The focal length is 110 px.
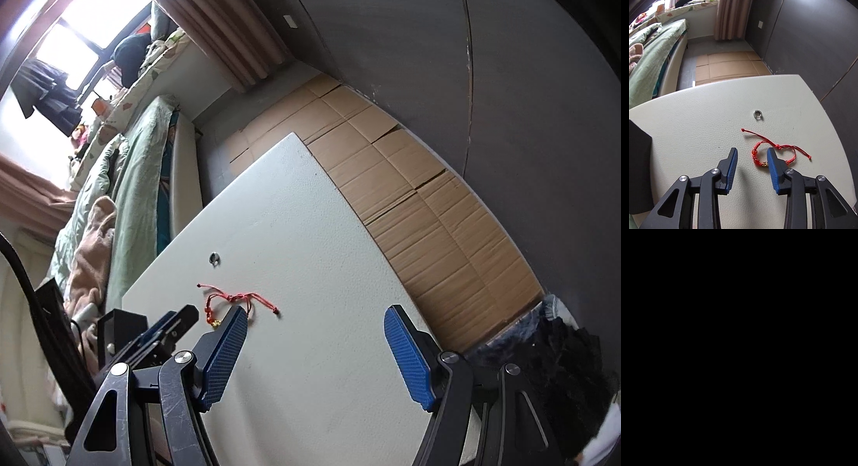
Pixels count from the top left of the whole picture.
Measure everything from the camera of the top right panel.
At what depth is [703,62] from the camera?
94.4 cm

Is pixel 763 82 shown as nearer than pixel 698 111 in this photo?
No

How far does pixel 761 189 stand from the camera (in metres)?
0.109

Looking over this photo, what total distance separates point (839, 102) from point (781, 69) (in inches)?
21.19

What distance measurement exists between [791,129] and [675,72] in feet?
2.513

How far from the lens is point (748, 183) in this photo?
0.369 feet

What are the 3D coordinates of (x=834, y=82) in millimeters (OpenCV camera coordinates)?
(452, -174, 391)

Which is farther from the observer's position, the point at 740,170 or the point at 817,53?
the point at 817,53

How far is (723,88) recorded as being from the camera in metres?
0.185

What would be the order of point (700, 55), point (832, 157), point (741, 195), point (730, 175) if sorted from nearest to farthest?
point (730, 175)
point (741, 195)
point (832, 157)
point (700, 55)

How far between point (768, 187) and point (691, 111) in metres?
0.153

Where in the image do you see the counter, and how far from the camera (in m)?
[697, 119], 0.150 m

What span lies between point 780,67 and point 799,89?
702mm

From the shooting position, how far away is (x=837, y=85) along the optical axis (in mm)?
376

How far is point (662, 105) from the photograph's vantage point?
0.154m

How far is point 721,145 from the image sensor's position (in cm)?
13.5

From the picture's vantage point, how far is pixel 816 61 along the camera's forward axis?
1.505ft

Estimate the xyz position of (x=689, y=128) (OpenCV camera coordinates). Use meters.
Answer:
(-0.078, 0.018, 0.141)
